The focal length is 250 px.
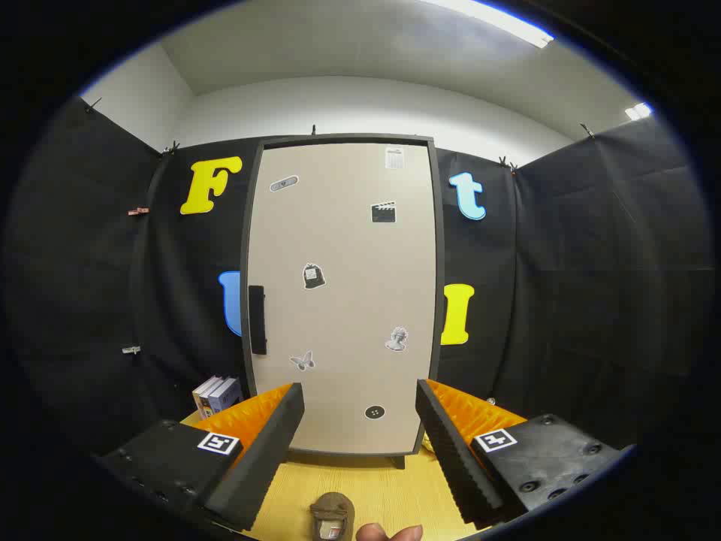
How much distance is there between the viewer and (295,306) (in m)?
0.46

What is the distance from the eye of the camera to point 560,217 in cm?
78.8

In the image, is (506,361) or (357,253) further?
(506,361)

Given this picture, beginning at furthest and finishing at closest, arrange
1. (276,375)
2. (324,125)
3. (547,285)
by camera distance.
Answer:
(324,125) → (547,285) → (276,375)

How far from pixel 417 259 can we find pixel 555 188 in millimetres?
931

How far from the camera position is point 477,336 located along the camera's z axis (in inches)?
42.02

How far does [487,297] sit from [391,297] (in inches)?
33.30

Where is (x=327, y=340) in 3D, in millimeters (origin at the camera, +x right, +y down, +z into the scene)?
(-63, 154, 453)

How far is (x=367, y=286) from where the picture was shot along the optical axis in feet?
1.51

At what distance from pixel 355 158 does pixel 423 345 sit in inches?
18.36

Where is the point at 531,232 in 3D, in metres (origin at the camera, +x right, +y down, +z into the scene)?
(0.829, -0.221, 0.979)

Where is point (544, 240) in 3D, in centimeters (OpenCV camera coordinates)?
(84.2, -16.6, 89.1)

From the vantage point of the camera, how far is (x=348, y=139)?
47.7 cm

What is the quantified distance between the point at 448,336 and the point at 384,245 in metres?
0.79

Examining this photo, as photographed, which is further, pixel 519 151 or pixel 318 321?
pixel 519 151

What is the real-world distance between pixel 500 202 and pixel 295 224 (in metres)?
1.12

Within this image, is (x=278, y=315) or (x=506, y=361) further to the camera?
(x=506, y=361)

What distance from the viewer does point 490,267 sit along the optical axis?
109.7 centimetres

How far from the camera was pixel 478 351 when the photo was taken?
106.1cm

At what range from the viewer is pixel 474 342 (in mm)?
1064

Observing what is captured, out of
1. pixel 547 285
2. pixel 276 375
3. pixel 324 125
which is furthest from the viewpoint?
pixel 324 125

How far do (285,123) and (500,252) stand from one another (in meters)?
1.38

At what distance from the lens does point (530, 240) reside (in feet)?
3.21
